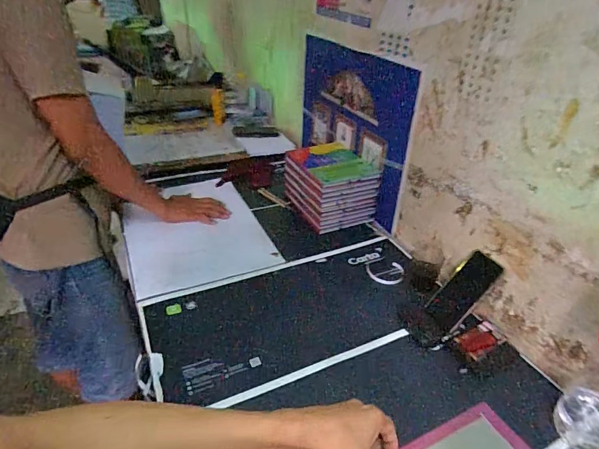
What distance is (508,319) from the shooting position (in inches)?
29.44

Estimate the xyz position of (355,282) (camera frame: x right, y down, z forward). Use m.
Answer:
(0.128, 0.131, 0.885)

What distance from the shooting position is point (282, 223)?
3.918 ft

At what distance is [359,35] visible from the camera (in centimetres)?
108.8

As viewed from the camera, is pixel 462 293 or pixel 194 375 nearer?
pixel 194 375

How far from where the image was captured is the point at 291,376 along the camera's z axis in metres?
0.678

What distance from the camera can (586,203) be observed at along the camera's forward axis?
583mm

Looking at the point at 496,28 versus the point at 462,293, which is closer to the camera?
the point at 496,28

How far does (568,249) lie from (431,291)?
0.280 meters

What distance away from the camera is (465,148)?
2.534ft

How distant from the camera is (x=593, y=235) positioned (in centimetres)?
58.1

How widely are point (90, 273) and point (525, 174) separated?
0.932m

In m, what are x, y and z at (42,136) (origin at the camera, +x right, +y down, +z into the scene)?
(-0.527, -0.182, 0.862)

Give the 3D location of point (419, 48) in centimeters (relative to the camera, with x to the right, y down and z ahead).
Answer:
(26.3, -38.5, 85.5)

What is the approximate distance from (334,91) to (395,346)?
0.785m

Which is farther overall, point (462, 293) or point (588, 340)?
point (462, 293)

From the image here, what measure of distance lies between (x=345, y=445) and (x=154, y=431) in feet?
0.565

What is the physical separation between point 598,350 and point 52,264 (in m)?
1.093

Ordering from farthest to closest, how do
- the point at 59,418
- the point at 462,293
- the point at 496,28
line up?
the point at 462,293 → the point at 496,28 → the point at 59,418

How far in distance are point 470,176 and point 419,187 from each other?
17.4 centimetres

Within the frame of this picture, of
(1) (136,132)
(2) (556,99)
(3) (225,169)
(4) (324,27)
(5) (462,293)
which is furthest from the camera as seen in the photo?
(1) (136,132)

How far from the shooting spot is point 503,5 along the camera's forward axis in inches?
26.69

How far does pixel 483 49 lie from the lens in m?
0.713
